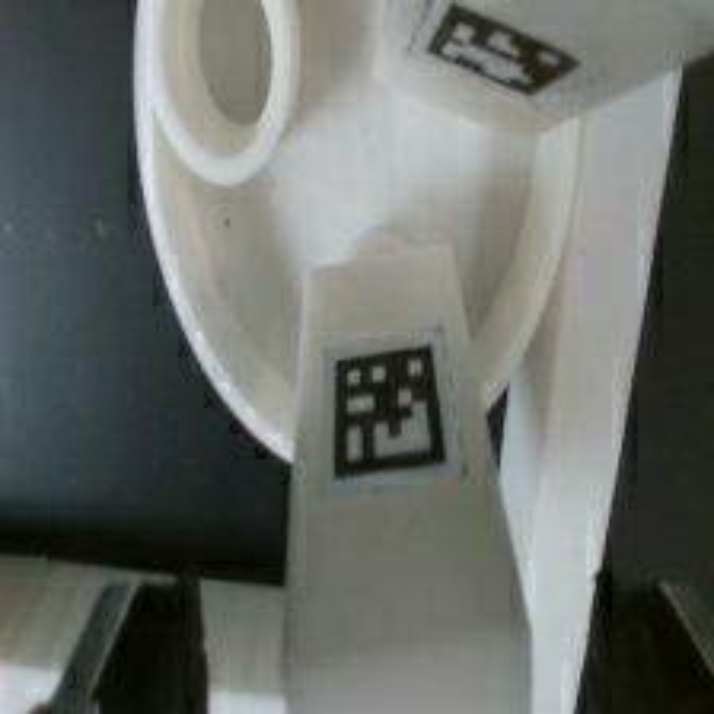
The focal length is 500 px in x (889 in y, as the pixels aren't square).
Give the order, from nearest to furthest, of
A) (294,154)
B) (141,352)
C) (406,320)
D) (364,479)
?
(364,479) → (406,320) → (294,154) → (141,352)

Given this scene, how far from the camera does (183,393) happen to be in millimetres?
162

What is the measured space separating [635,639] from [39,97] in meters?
0.162

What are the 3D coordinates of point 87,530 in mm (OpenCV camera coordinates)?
(-93, 34, 171)

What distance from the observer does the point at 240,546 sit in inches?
6.82

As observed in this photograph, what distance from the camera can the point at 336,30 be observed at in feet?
0.436

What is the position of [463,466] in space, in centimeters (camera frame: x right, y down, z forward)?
(1.8, 1.1, 8.9)

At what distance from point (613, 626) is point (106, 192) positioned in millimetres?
143

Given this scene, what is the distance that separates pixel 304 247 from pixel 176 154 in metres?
0.036

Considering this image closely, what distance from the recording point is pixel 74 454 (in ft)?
0.543

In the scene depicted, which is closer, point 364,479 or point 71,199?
point 364,479

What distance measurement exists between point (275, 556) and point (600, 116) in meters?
0.124

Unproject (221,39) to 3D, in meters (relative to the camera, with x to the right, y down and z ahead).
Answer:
(-0.037, -0.046, 0.134)

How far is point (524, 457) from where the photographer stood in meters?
0.146

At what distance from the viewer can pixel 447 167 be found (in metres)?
0.139

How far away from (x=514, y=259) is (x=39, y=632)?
0.153 meters

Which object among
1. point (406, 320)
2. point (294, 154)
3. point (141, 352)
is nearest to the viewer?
point (406, 320)

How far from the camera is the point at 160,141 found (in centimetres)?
12.2

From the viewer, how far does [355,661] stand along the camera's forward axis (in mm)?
74

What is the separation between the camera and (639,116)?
117mm

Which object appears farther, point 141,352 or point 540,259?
point 141,352

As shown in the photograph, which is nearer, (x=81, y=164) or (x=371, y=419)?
(x=371, y=419)
